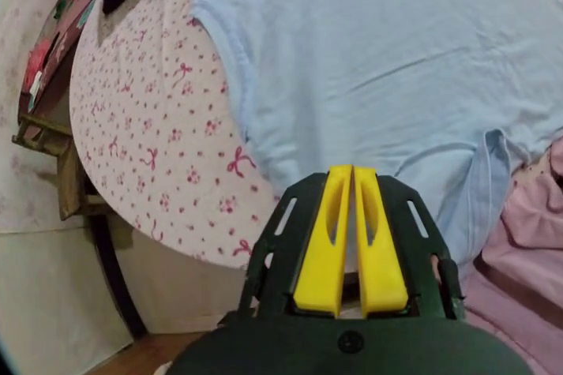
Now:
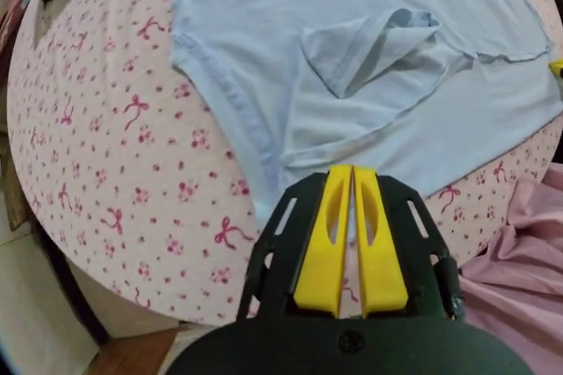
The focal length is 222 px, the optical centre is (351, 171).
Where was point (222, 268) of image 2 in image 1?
[229, 197]
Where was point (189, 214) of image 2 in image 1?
[210, 146]
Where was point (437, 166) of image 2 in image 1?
[448, 102]
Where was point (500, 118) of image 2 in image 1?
[518, 63]
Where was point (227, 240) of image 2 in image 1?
[237, 168]
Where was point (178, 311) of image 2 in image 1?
[184, 245]
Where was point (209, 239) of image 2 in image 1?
[222, 168]
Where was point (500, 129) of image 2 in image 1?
[520, 73]
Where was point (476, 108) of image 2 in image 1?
[487, 52]
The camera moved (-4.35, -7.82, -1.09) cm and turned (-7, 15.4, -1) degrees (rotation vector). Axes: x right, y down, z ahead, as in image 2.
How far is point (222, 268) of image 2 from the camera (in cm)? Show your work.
Match in image 1: (229, 197)
Lens distortion: too large to triangulate
Depth ≈ 15.2 cm
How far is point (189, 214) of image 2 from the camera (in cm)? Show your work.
Match in image 1: (210, 146)
Lens distortion: too large to triangulate
Depth ≈ 14.4 cm
